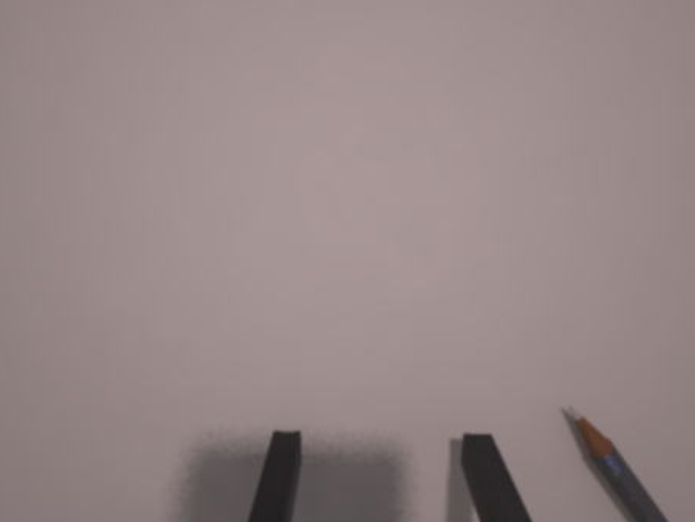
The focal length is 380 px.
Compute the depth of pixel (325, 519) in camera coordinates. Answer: That's 13.4 cm.
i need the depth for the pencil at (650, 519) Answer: 13.8 cm, roughly.
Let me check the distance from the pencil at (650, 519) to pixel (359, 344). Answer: Best guess: 12.5 cm.
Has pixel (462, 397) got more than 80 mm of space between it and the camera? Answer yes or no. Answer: yes
